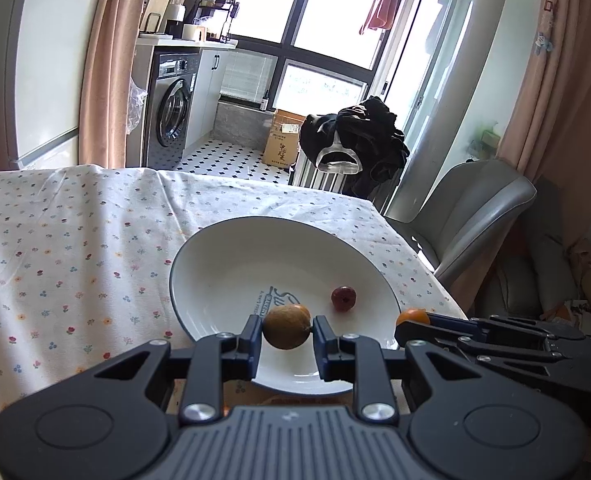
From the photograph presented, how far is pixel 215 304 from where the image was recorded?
25.7 cm

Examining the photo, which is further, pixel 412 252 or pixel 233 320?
pixel 412 252

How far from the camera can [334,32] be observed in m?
2.224

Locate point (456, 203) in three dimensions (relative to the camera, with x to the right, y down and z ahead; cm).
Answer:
(65.5, -15.4, 111.2)

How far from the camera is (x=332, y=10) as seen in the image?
6.891 feet

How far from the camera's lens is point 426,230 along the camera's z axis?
1.224m

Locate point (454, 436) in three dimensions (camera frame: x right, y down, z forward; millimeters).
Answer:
(32, 39, 46)

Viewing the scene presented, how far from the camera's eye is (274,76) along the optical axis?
99.66 inches

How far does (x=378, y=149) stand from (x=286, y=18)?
2.002m

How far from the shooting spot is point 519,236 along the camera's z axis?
3.759ft

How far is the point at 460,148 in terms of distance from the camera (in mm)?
1163

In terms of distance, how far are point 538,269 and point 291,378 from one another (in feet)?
4.458

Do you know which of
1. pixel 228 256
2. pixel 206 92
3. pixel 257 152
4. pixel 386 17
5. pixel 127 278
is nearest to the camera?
pixel 127 278

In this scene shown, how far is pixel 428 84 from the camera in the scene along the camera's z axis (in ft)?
4.339

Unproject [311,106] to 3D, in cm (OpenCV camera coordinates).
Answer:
(15.4, -125.7, 267.6)

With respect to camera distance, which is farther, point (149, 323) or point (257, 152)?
point (257, 152)

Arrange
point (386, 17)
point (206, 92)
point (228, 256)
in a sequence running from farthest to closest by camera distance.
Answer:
point (206, 92) → point (386, 17) → point (228, 256)

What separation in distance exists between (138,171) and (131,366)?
428mm

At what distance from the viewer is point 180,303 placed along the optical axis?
0.700 ft

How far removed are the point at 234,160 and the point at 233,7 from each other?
1.434 m

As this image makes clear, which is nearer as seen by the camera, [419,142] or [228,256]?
[228,256]

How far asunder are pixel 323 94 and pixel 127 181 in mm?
2612

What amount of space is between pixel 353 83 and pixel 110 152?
2.220 m
